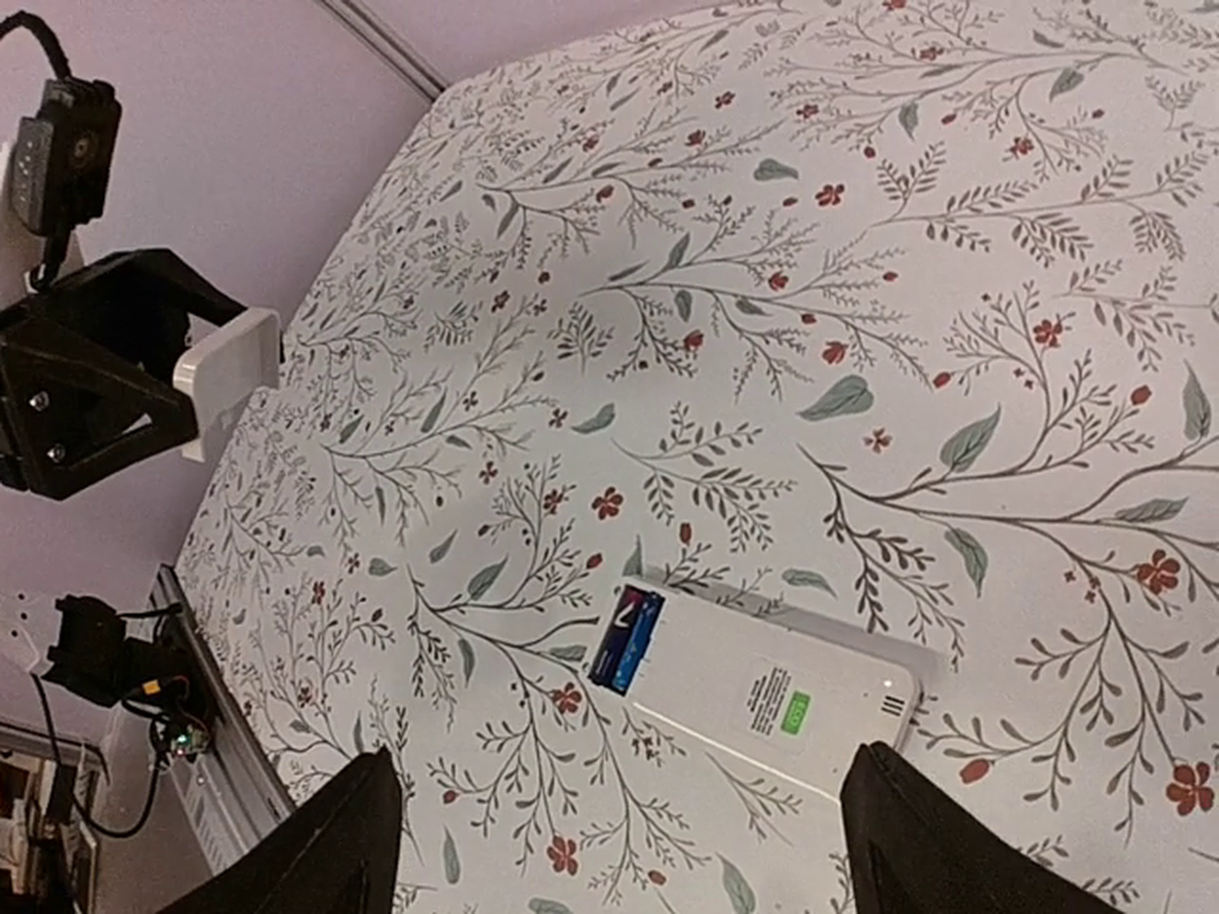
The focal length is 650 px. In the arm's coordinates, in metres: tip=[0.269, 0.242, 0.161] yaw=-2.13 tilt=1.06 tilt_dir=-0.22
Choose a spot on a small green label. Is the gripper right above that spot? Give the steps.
Small green label: at (797, 711)
Spot straight below the gripper: (827, 783)
Gap right in the picture ≈ -0.009 m
Gap up in the picture ≈ 0.027 m
Picture right, in the arm's axes = (cos(yaw), sin(yaw)) = (cos(-2.13), sin(-2.13)) = (-0.531, -0.848)
Picture up, in the arm's axes = (-sin(yaw), cos(yaw)) = (0.848, -0.531)
Move = gap right · picture right + gap up · picture up = -0.009 · (-0.531, -0.848) + 0.027 · (0.848, -0.531) = (0.028, -0.007) m
Goal = tip + move = (0.269, 0.242) + (0.028, -0.007) = (0.297, 0.235) m
Length of the move = √(0.028² + (-0.007)²) = 0.029 m
Lined up (within 0.02 m)? 0.029 ≥ 0.02, so no
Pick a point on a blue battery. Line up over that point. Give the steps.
Blue battery: at (623, 633)
Spot straight below the gripper: (827, 783)
Gap right in the picture ≈ -0.081 m
Gap up in the picture ≈ 0.071 m
Picture right, in the arm's axes = (cos(yaw), sin(yaw)) = (cos(-2.13), sin(-2.13)) = (-0.531, -0.848)
Picture up, in the arm's axes = (-sin(yaw), cos(yaw)) = (0.848, -0.531)
Move = gap right · picture right + gap up · picture up = -0.081 · (-0.531, -0.848) + 0.071 · (0.848, -0.531) = (0.103, 0.031) m
Goal = tip + move = (0.269, 0.242) + (0.103, 0.031) = (0.372, 0.273) m
Length of the move = √(0.103² + 0.031²) = 0.108 m
Lined up before the move (within 0.02 m)? 0.108 ≥ 0.02, so no
